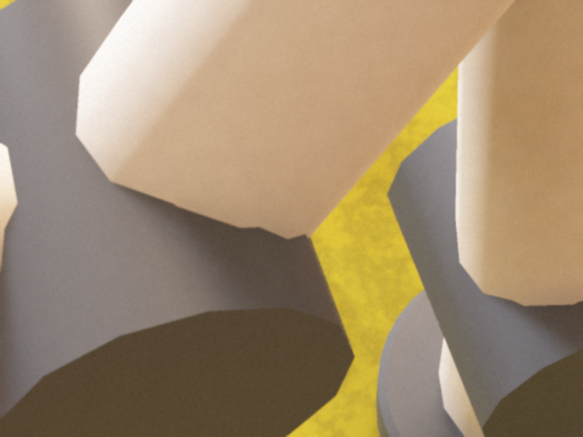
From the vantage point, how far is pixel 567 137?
56.6cm

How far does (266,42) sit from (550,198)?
7.31 inches

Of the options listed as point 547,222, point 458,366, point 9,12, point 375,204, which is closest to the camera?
point 9,12

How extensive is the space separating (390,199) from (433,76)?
0.289 m

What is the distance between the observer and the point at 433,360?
0.835 meters

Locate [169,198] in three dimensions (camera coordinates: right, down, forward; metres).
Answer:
(-0.033, -0.005, 0.471)

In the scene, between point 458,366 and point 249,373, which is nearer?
point 249,373

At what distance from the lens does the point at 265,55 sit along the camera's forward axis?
1.473ft

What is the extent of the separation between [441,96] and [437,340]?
0.173 metres

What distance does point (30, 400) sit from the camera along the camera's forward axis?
46.5cm

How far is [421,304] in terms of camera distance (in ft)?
2.791

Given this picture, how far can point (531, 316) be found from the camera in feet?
2.209

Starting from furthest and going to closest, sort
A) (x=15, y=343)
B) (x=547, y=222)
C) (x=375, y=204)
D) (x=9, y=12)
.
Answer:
(x=375, y=204) > (x=547, y=222) > (x=9, y=12) > (x=15, y=343)

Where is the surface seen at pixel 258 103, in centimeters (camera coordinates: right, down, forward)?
(-0.9, -3.0, 45.4)

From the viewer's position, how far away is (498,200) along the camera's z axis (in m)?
0.622

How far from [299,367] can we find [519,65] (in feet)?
0.403

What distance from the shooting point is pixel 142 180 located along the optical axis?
47.2 cm

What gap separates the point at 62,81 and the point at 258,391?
0.107m

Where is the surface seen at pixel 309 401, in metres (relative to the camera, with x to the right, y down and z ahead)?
(0.005, 0.056, 0.523)

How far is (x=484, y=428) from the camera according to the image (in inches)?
27.48

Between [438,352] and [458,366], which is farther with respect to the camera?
[438,352]

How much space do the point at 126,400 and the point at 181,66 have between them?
9.6cm
